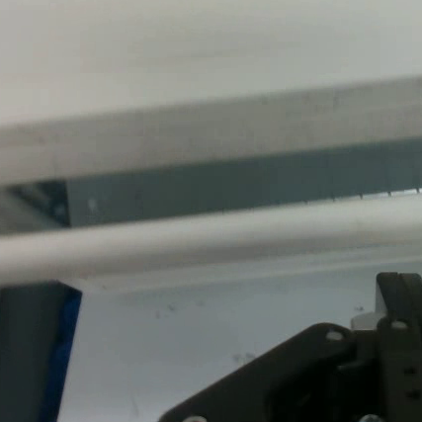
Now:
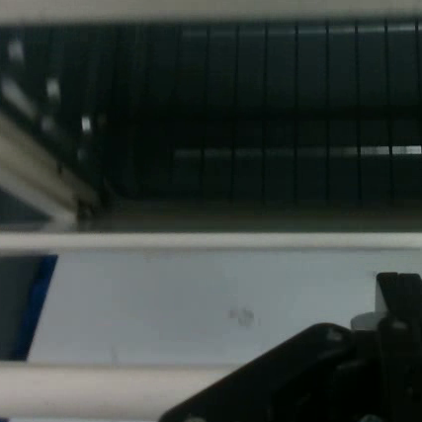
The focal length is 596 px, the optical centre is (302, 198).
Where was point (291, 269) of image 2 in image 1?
[287, 308]
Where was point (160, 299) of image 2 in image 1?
[172, 348]
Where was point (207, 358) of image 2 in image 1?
hidden
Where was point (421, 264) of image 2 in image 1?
hidden
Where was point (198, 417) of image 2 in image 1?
on the gripper
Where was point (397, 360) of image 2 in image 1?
on the gripper
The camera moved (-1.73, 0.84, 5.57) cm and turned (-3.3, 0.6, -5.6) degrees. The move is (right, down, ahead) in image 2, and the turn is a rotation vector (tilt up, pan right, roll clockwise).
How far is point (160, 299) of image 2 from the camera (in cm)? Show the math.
In image 1: (172, 348)
Lens distortion: small
Corrected for the turn = (172, 348) rotated by (3.3, -0.6, 5.6) degrees = (155, 299)
Parallax in x = 155 - 160 = -5 px, too small to triangulate
Depth ≈ 46.8 cm
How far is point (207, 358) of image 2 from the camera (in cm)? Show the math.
In image 1: hidden, so can't triangulate
Depth ≈ 45.2 cm
